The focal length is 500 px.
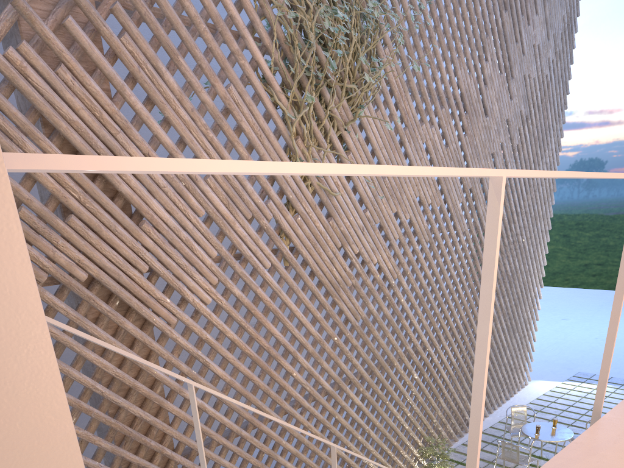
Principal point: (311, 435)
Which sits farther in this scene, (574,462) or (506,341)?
(506,341)

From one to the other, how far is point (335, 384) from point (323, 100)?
1351mm

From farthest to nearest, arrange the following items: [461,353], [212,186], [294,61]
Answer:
[461,353] > [294,61] > [212,186]

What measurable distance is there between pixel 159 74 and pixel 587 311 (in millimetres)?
9189

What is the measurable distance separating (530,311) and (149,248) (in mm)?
4423

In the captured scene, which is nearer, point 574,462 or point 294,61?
point 574,462

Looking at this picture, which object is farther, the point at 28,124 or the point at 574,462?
the point at 28,124

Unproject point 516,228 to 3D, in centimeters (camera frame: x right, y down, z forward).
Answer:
(174, -177, 428)

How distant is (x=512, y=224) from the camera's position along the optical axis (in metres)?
4.16

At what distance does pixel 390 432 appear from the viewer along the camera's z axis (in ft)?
11.4

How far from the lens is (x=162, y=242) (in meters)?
1.74

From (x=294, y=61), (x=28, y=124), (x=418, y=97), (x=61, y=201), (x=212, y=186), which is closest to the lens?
(x=28, y=124)

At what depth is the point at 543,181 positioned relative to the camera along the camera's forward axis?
4.50 m

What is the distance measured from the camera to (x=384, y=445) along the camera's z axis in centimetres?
331

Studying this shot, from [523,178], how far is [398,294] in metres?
2.13

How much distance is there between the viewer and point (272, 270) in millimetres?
2265

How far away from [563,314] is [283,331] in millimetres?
8048

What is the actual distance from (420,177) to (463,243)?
779mm

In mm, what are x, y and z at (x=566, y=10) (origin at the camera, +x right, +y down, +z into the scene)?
(2063, -3451, 4067)

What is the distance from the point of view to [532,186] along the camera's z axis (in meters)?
4.32

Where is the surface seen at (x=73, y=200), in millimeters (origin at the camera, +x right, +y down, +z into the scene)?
(-710, -699, 1493)

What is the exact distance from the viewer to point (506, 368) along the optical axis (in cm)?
490

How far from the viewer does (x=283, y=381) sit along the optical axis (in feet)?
7.86
